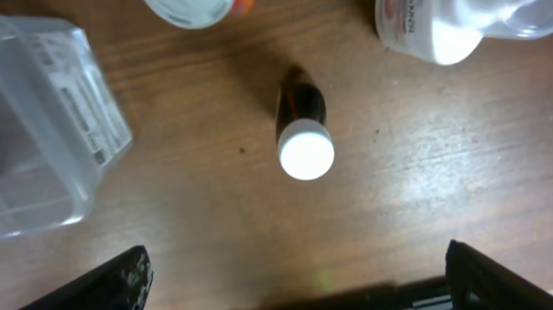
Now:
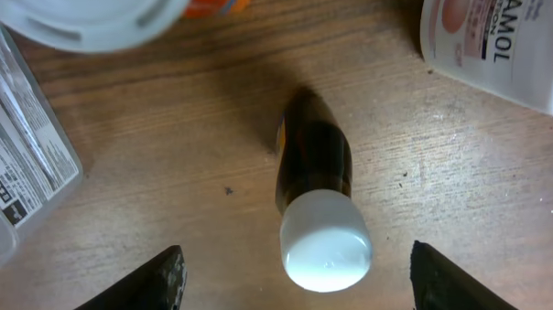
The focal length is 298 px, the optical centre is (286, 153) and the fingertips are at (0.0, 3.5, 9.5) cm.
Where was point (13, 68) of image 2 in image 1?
[90, 61]
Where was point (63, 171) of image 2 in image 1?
[122, 136]
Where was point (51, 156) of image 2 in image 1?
[115, 124]
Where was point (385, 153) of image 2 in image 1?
[360, 115]
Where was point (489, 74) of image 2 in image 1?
[409, 43]
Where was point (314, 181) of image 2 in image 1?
[299, 116]
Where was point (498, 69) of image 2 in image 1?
[411, 39]
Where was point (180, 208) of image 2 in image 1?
[205, 165]
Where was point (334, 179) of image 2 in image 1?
[311, 114]
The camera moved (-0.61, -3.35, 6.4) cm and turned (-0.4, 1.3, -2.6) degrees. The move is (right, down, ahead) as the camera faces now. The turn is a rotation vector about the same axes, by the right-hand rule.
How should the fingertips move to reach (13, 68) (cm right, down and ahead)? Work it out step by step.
Same point in image 1: (90, 61)
Lens distortion: small
With the camera's turn undone = (90, 61) rotated by (0.4, -1.3, 2.6) degrees = (84, 48)
Parallax in x = 84 - 13 = 71 px
Pixels from centre = 84 - 286 = -202 px
Depth = (focal length · move right - pixels from centre · move ahead) / parallax = (298 · (-0.61) - (-202) · 6.4) / 71 = (-181.78 - (-1292.8)) / 71 = 1111.02 / 71 = 15.6 cm
Right of the camera ≈ -14.5 cm
Down from the camera ≈ -4.5 cm
Offset = (right, down, depth) - fingertips = (-14.5, -4.5, 15.6) - (0.0, 3.5, 9.5) = (-14.5, -8.0, 6.1) cm
Between the fingers? no
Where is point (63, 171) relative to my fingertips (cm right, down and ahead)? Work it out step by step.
Same point in image 1: (122, 136)
Lens distortion: small
With the camera's turn undone = (122, 136) rotated by (0.4, -1.3, 2.6) degrees = (114, 126)
Parallax in x = 114 - 63 = 51 px
Pixels from centre = 114 - 286 = -172 px
Depth = (focal length · move right - pixels from centre · move ahead) / parallax = (298 · (-0.61) - (-172) · 6.4) / 51 = (-181.78 - (-1100.8)) / 51 = 919.02 / 51 = 18.0 cm
Right of the camera = (x - centre x) · depth / focal length = (63 - 286) · 18.0 / 298 = -13.5 cm
Down from the camera = (y - centre y) · depth / focal length = (171 - 153) · 18.0 / 298 = 1.1 cm
Offset = (right, down, depth) - fingertips = (-13.5, 1.1, 18.0) - (0.0, 3.5, 9.5) = (-13.5, -2.4, 8.5) cm
Between the fingers? no
